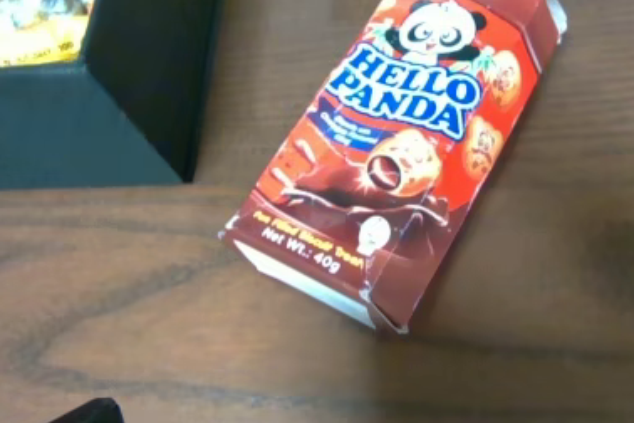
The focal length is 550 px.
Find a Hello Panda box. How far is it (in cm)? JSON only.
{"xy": [346, 222], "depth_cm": 17.8}
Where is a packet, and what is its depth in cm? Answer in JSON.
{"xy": [7, 12], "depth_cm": 21.6}
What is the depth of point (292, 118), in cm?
24.6
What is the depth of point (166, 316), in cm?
21.5
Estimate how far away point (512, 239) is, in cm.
21.6
